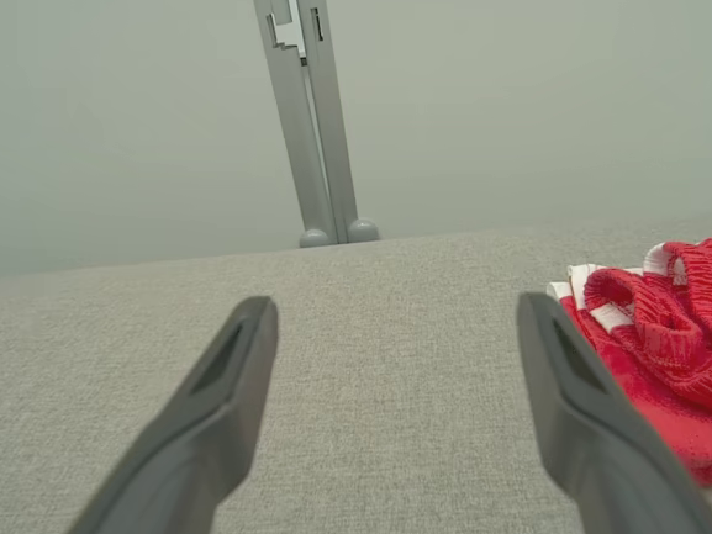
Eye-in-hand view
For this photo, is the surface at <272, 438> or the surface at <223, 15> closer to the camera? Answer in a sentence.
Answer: The surface at <272, 438> is closer.
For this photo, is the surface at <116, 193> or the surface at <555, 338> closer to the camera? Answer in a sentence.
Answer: The surface at <555, 338> is closer.
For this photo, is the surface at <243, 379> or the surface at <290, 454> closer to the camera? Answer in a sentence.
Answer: The surface at <243, 379> is closer.
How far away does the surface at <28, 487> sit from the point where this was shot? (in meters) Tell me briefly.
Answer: Roughly 0.270 m from the viewpoint.
